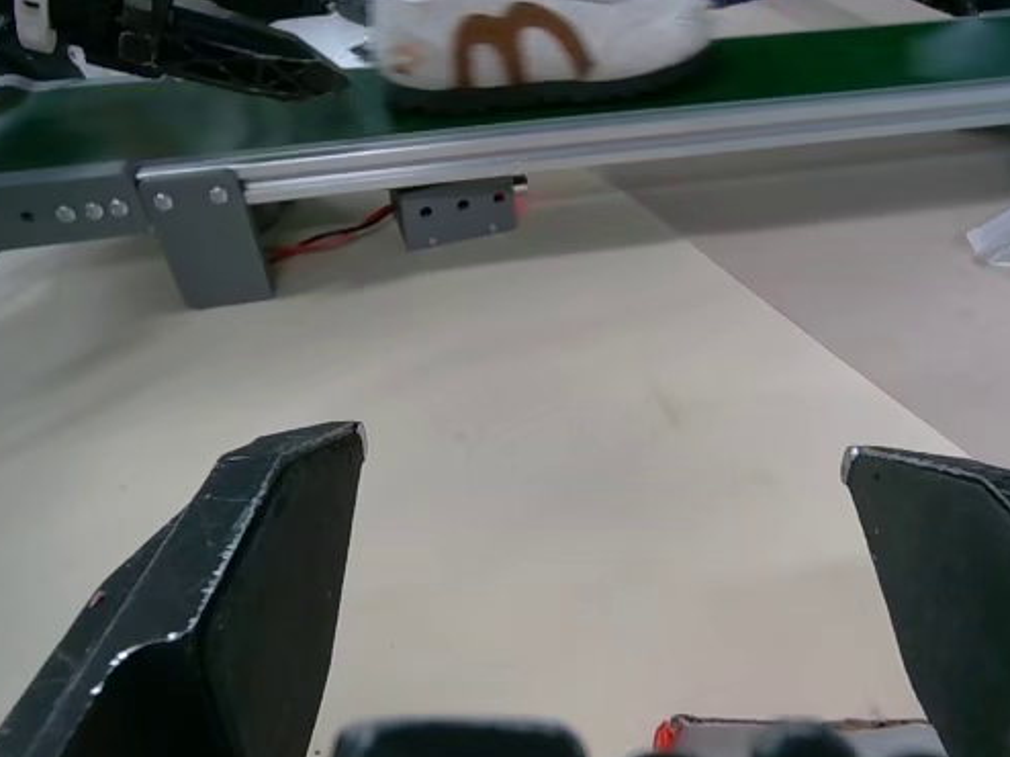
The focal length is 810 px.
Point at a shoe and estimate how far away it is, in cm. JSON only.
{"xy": [530, 15], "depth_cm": 34.6}
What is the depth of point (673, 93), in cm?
38.6
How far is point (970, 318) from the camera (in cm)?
35.8
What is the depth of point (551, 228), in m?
0.42
